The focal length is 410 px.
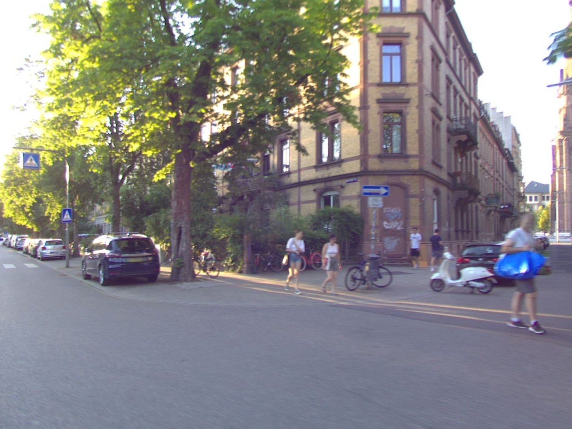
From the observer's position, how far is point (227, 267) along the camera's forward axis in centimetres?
1690

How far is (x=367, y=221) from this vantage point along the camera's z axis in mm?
20226

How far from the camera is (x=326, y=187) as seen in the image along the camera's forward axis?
2247cm

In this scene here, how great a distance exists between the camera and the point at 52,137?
20518mm

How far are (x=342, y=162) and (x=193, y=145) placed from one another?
36.1 feet

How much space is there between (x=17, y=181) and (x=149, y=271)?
29.0m

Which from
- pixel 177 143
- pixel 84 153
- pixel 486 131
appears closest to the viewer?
pixel 177 143

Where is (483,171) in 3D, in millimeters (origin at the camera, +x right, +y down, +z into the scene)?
(18894, -4031, 39778)

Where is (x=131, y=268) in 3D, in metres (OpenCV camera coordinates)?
(-4.98, 1.67, 12.92)

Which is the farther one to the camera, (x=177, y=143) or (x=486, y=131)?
(x=486, y=131)

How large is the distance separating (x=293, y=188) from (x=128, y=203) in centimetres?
1102

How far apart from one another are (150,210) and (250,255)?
14438mm

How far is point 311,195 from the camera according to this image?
23.5 m

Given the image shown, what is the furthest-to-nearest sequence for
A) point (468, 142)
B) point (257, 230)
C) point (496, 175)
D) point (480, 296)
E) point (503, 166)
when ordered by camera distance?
1. point (503, 166)
2. point (496, 175)
3. point (468, 142)
4. point (257, 230)
5. point (480, 296)

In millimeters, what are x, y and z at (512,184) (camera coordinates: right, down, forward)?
(37328, -4821, 68503)

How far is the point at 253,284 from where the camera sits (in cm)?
1296

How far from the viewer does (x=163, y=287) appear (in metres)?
12.6

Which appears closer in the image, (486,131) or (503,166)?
(486,131)

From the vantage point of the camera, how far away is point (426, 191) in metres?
20.7

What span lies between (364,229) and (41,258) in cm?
2205

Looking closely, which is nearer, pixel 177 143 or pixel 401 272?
pixel 177 143

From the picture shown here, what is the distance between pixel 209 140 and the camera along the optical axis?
15563 millimetres

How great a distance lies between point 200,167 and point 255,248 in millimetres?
4645
